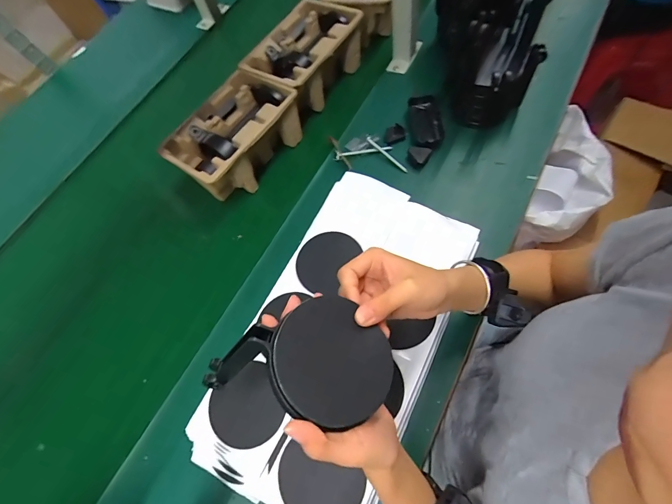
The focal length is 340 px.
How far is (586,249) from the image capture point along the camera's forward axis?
0.409 m

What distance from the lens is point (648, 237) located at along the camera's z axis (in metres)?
0.271

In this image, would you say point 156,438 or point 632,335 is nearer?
point 632,335

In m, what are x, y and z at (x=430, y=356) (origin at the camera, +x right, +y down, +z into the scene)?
(0.113, 0.125, 0.418)

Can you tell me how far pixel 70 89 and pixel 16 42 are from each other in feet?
0.579

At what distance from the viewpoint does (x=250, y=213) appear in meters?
0.672

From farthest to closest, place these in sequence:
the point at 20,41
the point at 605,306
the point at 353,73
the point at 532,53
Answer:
the point at 20,41 → the point at 353,73 → the point at 532,53 → the point at 605,306

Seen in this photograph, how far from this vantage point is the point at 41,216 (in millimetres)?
602

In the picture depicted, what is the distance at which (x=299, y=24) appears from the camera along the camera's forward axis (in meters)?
0.664

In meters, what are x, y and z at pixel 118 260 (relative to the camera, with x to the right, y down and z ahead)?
(-0.408, 0.015, 0.645)

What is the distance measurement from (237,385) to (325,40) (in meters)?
0.582

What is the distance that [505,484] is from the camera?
10.81 inches

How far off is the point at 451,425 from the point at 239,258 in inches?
18.71

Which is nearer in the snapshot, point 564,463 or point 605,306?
point 564,463

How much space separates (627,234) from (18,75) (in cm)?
222.8

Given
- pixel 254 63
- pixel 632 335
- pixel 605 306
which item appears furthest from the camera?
pixel 254 63

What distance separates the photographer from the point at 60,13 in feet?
6.580

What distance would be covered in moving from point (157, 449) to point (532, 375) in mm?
489

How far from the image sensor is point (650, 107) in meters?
1.035

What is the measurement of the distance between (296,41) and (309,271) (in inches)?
19.12

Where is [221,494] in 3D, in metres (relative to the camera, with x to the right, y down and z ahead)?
(-0.147, 0.309, 0.446)

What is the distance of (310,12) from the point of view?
2.176ft

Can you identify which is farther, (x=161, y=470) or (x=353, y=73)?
(x=353, y=73)
